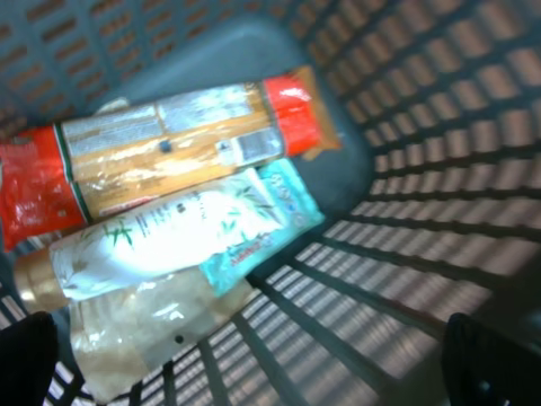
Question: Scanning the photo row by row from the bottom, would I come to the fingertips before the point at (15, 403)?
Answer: No.

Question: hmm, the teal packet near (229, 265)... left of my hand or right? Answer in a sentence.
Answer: To bring the tool in line with the teal packet near (229, 265), nudge it left.

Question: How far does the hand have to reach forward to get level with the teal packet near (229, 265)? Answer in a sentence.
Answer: Looking down the gripper's axis, the fingertips are behind the teal packet near (229, 265) by 8.2 inches.

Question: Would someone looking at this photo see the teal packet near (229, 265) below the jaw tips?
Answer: No.

